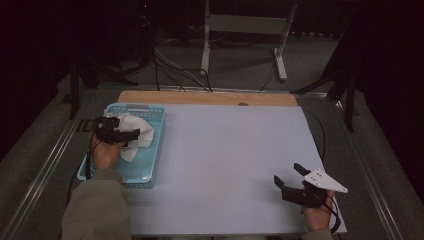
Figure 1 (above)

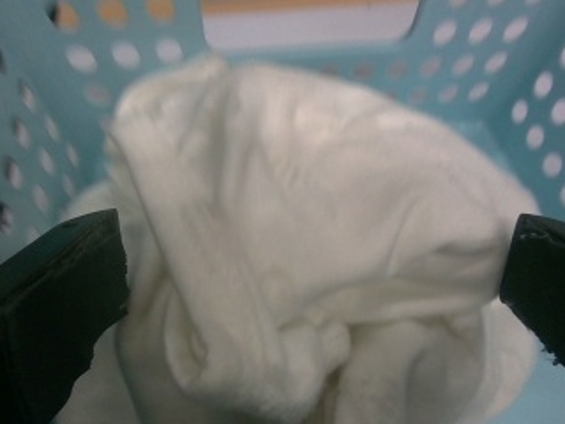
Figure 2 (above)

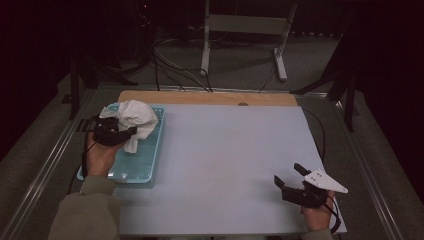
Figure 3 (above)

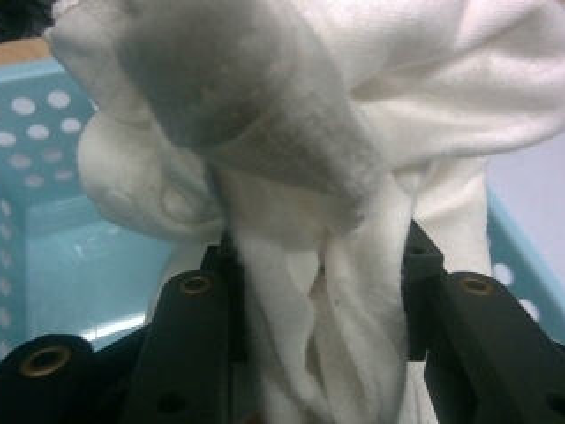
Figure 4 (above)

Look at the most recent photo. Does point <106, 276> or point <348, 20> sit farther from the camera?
point <106, 276>

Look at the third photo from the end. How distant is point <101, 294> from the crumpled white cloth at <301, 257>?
4.1 cm

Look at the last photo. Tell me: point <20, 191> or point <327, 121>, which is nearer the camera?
point <327, 121>

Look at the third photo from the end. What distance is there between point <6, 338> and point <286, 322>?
4.7 cm

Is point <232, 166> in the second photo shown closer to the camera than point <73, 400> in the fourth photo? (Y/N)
N

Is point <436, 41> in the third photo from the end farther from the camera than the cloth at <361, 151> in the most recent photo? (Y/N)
Y

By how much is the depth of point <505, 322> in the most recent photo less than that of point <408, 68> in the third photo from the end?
9.9 cm

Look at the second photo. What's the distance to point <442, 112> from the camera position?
18.6 cm

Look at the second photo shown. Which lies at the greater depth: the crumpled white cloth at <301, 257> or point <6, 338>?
the crumpled white cloth at <301, 257>

